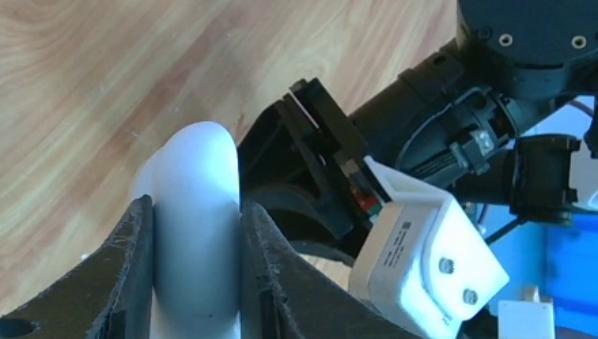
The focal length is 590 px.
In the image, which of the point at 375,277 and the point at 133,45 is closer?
the point at 375,277

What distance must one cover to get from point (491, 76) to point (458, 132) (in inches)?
1.50

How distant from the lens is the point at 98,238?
1.004 feet

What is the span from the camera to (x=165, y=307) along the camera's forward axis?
0.14 meters

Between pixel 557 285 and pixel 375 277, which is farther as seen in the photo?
pixel 557 285

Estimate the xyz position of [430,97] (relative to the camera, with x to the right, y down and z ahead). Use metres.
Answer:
(0.059, -0.034, 0.283)

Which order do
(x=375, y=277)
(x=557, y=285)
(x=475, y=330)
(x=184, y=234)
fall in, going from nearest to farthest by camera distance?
(x=184, y=234) < (x=375, y=277) < (x=475, y=330) < (x=557, y=285)

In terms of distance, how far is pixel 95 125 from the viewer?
0.30 metres

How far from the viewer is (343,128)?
0.930ft

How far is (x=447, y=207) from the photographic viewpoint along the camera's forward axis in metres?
0.22

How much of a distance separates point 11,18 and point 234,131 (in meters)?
0.17

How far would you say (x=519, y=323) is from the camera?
0.756 feet

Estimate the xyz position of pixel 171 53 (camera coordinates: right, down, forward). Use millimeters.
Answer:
(-76, -69, 343)

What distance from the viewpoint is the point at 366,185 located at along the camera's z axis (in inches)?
10.33

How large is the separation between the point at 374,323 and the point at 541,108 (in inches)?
9.10

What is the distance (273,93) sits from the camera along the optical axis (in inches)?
16.88

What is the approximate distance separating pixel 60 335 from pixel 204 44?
31.5 centimetres

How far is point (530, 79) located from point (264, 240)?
0.15 m

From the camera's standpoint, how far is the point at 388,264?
0.703 feet

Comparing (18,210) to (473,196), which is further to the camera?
(473,196)

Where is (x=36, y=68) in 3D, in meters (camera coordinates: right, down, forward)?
(-0.128, -0.049, 0.269)

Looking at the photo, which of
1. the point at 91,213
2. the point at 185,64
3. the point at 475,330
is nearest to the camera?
the point at 475,330

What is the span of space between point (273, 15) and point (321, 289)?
13.94 inches
